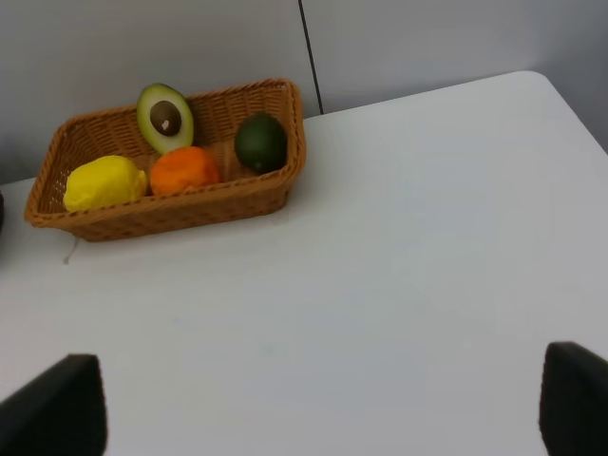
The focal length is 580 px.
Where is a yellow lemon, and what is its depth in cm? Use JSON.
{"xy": [108, 180], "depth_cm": 60.6}
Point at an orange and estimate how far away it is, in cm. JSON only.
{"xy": [184, 168], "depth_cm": 59.6}
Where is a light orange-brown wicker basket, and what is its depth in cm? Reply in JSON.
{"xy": [89, 137], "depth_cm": 70.0}
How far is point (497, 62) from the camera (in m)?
0.723
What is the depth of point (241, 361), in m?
0.486
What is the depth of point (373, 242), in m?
0.554
